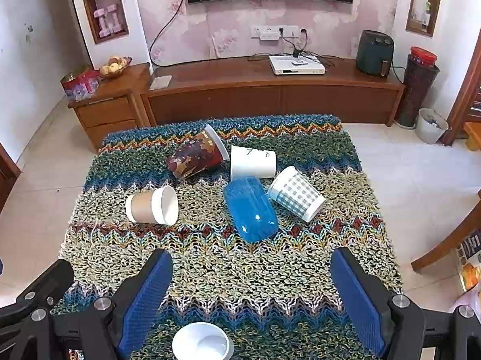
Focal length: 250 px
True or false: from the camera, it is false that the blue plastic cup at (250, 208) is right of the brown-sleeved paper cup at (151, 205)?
False.
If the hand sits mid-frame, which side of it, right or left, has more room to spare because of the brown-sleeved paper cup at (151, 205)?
Right.
